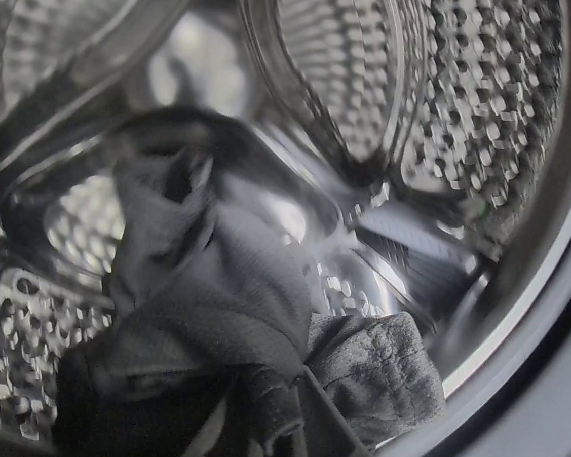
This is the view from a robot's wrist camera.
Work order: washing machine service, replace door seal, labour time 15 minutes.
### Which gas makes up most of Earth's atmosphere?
Nitrogen

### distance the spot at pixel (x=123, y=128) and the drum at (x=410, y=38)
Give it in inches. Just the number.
12.7

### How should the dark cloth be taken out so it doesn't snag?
Pull it out gently

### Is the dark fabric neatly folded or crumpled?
Crumpled

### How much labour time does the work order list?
The work order lists 15 minutes of labour time.

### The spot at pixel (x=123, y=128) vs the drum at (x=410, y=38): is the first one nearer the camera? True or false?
True

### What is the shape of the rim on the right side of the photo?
Curved, like part of a circle

